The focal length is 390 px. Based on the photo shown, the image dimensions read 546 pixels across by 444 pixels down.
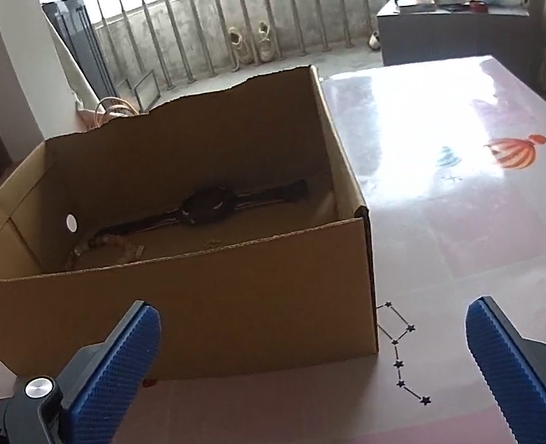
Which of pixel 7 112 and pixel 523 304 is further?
pixel 7 112

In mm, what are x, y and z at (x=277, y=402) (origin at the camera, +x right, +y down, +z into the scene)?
(1, 100, 203)

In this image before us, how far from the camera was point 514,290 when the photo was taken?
0.214 metres

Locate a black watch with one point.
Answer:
(212, 201)

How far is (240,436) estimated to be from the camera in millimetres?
192

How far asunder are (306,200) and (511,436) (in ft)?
0.820

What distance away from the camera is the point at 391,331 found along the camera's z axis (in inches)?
8.71

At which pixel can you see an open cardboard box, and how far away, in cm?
[202,322], 18.4 cm

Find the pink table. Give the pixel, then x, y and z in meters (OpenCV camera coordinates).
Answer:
[496,239], at (0.162, 0.015, 0.254)

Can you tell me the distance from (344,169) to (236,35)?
225.6cm

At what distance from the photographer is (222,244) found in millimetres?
327

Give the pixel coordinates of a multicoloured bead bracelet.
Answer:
(107, 241)

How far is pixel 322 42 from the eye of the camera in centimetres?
215.7

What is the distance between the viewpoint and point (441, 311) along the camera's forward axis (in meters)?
0.222

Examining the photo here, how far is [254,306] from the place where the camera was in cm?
17.6

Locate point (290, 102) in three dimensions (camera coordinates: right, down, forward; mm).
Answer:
(14, -101, 323)

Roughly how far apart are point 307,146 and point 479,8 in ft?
3.565

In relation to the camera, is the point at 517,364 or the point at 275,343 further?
the point at 275,343

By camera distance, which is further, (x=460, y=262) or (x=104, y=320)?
(x=460, y=262)

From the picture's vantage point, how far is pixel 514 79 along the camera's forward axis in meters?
0.448

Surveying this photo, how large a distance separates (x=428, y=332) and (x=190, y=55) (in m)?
2.360
